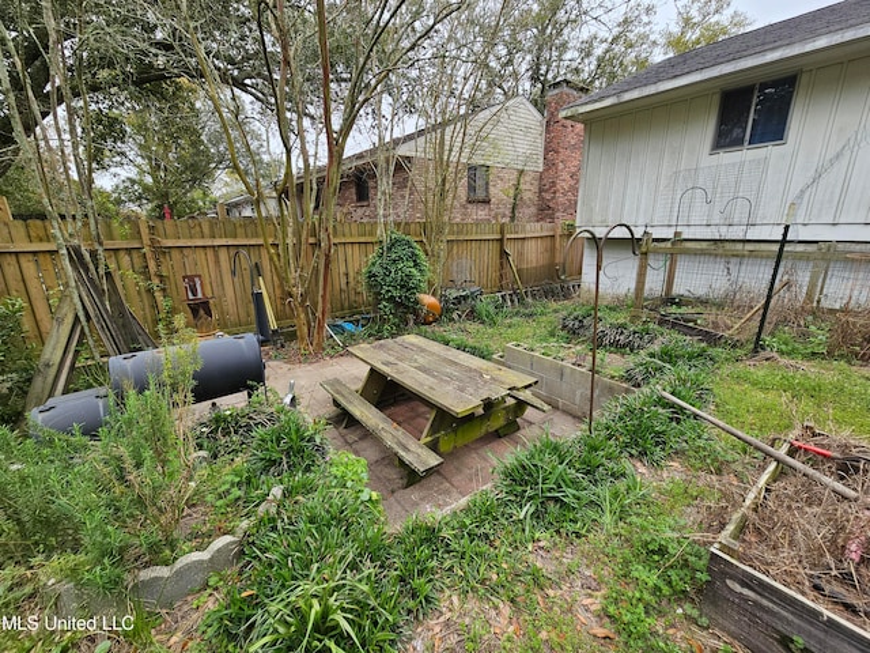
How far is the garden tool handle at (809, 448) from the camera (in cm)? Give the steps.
Opposite edges: (789, 442), (835, 456)
True size ≈ 25.9 cm
Size in pixels = √((835 − 789)² + (456 − 442)²) = 48 px
Focal length ≈ 350 px
Depth = focal length × true size / size in pixels = 350 × 25.9 / 48 = 188.9 cm
